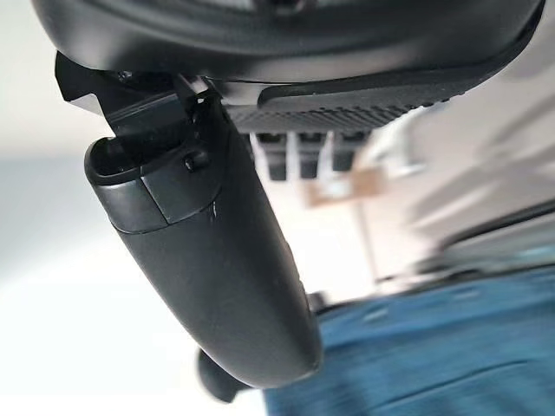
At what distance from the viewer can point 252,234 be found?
2.79 inches

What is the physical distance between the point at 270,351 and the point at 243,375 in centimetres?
1.5

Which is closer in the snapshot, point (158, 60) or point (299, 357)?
point (158, 60)

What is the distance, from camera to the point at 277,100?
0.197 feet

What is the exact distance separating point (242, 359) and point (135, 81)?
3.36 inches

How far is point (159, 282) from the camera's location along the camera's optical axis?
0.231ft

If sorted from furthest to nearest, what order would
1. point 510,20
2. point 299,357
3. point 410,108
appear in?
1. point 299,357
2. point 410,108
3. point 510,20

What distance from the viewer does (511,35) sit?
46 mm

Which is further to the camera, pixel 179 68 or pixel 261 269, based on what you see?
pixel 261 269

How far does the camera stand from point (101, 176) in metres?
0.06

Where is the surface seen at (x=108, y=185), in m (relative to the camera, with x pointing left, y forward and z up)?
(0.035, 0.055, 0.007)

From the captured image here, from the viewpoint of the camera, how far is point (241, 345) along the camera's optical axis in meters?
0.09

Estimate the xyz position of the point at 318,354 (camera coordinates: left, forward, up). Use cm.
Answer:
(-1.7, 10.7, -5.5)

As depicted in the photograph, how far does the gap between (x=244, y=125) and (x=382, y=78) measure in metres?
0.04

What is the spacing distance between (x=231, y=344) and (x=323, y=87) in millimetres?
78

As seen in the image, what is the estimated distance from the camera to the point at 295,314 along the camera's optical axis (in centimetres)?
8.9

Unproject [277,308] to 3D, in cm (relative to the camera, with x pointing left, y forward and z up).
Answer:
(-0.1, 8.3, -2.9)

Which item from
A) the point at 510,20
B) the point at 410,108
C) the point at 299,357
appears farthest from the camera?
the point at 299,357

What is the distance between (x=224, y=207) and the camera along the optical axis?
6.4cm

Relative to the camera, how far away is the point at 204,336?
8.2 centimetres

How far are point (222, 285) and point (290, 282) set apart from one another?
2.3cm

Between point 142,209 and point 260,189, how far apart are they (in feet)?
0.10
